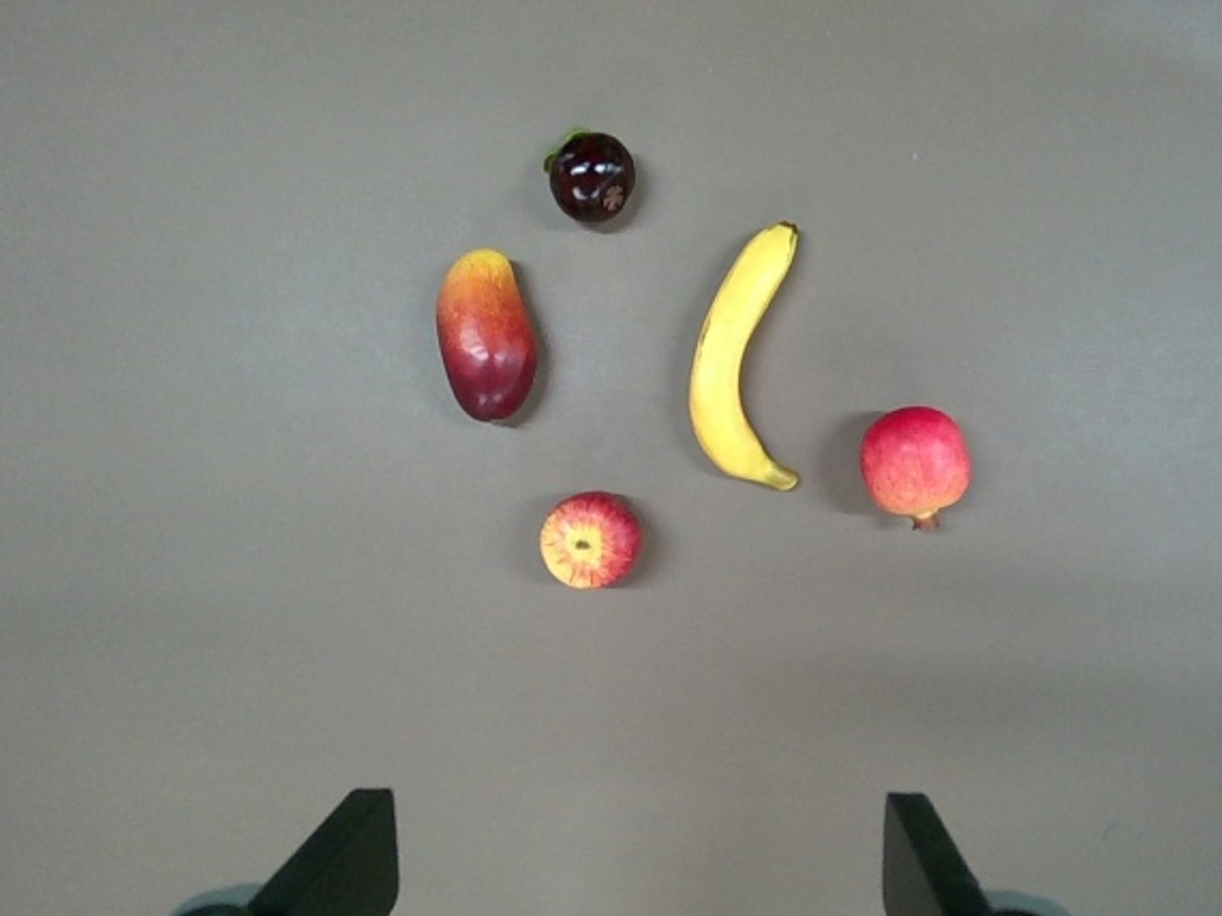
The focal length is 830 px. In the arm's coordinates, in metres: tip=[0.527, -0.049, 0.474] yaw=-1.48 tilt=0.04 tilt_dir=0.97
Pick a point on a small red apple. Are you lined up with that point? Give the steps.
Small red apple: pixel (591, 533)
Where the gripper would land: (700, 565)
Offset right in the picture ≈ -0.074 m
Offset up in the picture ≈ 0.031 m
Picture right, in the arm's axes = (cos(yaw), sin(yaw)) = (cos(-1.48), sin(-1.48)) = (0.091, -0.996)
Picture up, in the arm's axes = (-sin(yaw), cos(yaw)) = (0.996, 0.091)
Move = offset right × picture right + offset up × picture up = -0.074 × (0.091, -0.996) + 0.031 × (0.996, 0.091) = (0.024, 0.077) m
Target = tip + move = (0.527, -0.049) + (0.024, 0.077) = (0.551, 0.028) m
Distance to move = √(0.024² + 0.077²) = 0.081 m
Lined up (within 0.02 m)? 0.081 ≥ 0.02, so no
